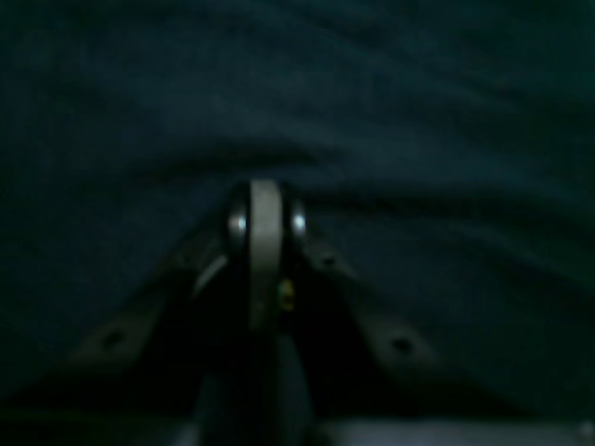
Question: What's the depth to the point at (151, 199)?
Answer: 0.131 m

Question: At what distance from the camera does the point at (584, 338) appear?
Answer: 0.155 m

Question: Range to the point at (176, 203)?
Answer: 0.133 m

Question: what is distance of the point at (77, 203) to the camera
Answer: 0.124 m

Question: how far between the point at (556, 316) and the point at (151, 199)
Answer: 0.167 m

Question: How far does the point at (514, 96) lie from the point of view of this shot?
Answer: 0.170 m

